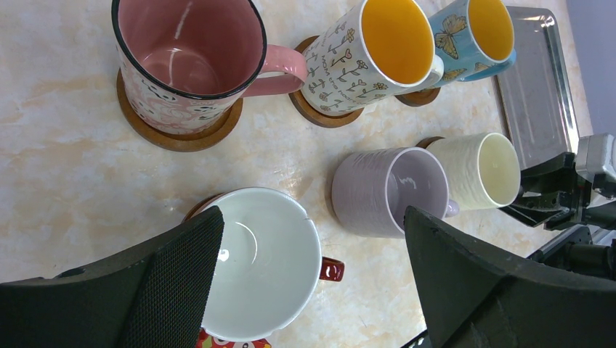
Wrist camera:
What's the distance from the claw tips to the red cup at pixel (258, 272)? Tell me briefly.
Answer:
16.2 cm in a straight line.
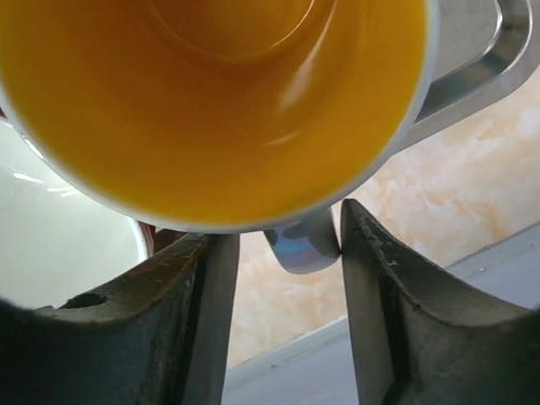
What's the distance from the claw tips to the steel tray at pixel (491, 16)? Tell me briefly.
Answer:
13.6 cm in a straight line.
